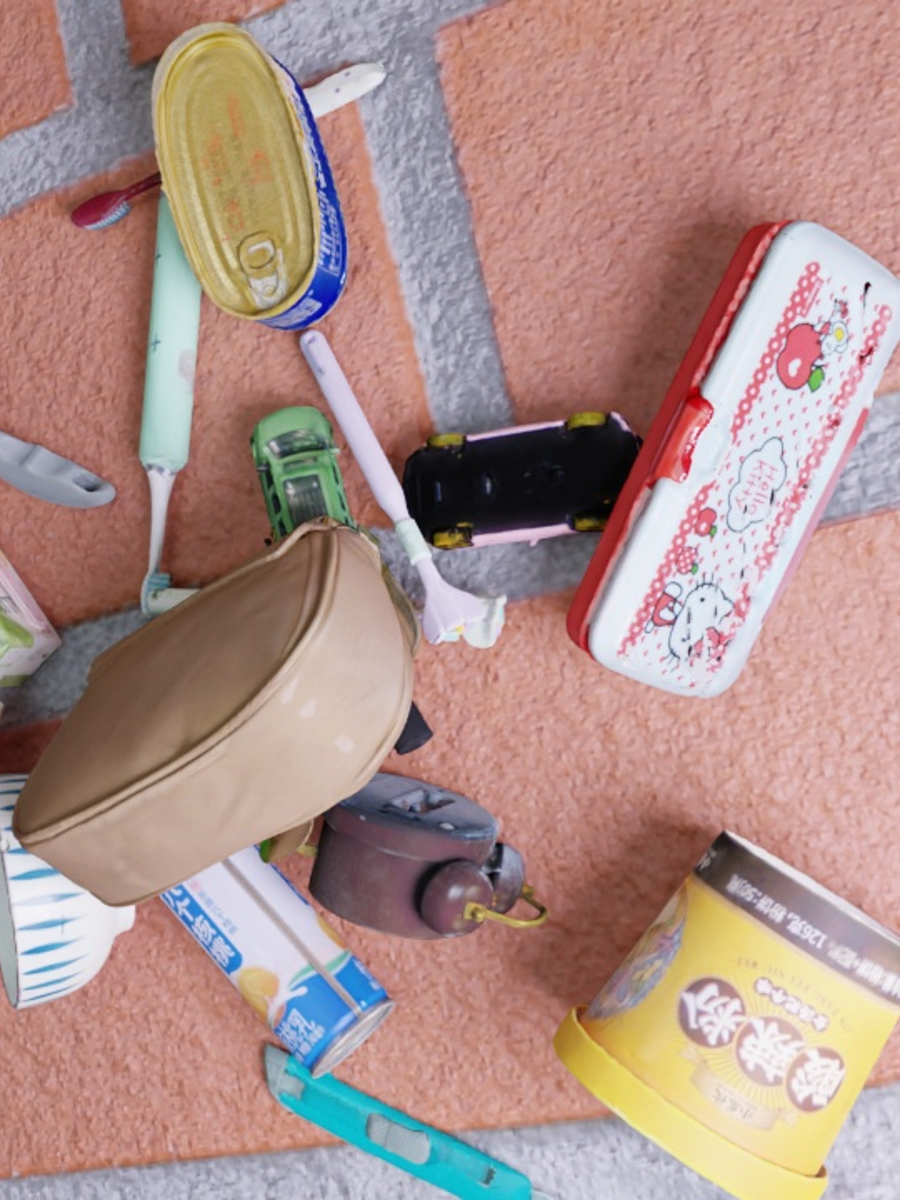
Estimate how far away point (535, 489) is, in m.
0.686
